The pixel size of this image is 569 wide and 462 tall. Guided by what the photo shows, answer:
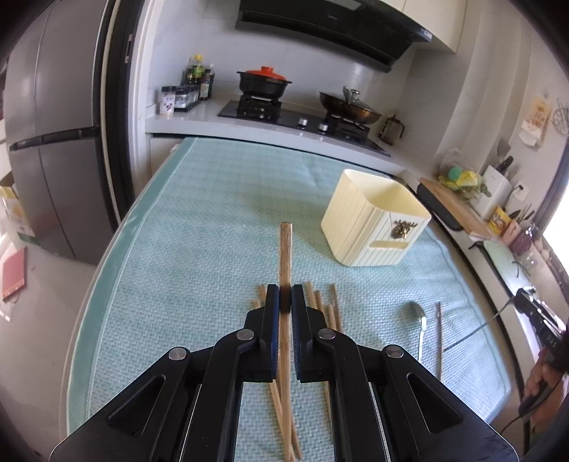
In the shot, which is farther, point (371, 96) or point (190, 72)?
point (371, 96)

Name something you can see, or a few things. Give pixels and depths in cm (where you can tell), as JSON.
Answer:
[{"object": "wooden chopstick", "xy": [285, 249]}, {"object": "fridge", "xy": [46, 142]}, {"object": "cream utensil holder", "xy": [373, 224], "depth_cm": 30.6}, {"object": "teal mat", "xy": [199, 213], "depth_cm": 37.6}]

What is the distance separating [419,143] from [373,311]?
3.540 feet

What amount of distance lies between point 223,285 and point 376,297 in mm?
240

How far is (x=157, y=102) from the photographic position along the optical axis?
597 millimetres

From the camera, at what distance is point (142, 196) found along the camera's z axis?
14.77 inches

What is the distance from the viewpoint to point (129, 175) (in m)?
0.625

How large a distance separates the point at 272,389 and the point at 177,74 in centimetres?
111.9

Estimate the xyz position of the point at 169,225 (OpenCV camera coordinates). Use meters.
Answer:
(-0.192, -0.016, 0.336)

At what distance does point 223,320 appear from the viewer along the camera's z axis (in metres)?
0.247

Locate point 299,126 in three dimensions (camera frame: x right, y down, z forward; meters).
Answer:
(0.067, -0.429, 0.794)

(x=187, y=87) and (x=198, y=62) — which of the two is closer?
(x=187, y=87)

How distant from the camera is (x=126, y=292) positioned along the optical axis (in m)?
0.230

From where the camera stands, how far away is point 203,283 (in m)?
0.277

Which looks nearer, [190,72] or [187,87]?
[187,87]

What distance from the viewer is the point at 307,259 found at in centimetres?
36.0

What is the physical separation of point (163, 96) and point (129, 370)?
790 millimetres

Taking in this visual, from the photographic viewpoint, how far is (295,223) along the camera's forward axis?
42.3 cm
